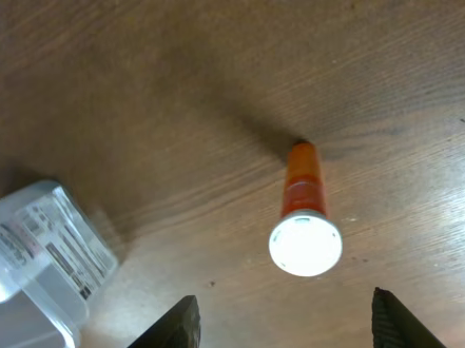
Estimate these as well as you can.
**Which side of the image would the container located at 27,264 move toward on its way to the orange tube, the left or the right?**
right

**If the orange tube is your reference, is the container located at 27,264 up or down in this image?**
down

**would the gripper's fingertips end up short of the container located at 27,264 after going 30 centimeters forward?**
no

**Is advancing the gripper 7.6 centimeters too little to take its fingertips up to the orange tube?**
yes

